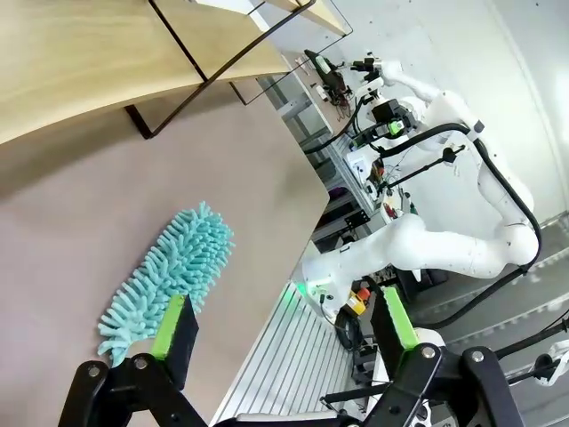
Figure out whether point column 529, row 20 or point column 80, row 181 is nearer the camera.
Answer:
I'd say point column 80, row 181.
Roughly how far is point column 75, row 21 from point column 378, row 267 in the actual scene?
Answer:
~908 mm
Let me check the distance from point column 415, row 374 to point column 546, row 197.
Answer:
That's roughly 4210 mm.
does point column 546, row 197 exceed 1400 mm in distance from the camera
Answer:
yes
distance from camera to point column 75, row 21?
Answer:
Roughly 269 mm from the viewpoint.
Which is nearest the camera out of point column 378, row 267 and point column 467, row 192?
Answer:
It looks like point column 378, row 267 is nearer.
From the camera, how far is point column 415, row 374?
Answer:
Close to 84 mm.
Work out how far point column 80, row 181 is from point column 467, row 192.
Answer:
Around 3668 mm, point to point.
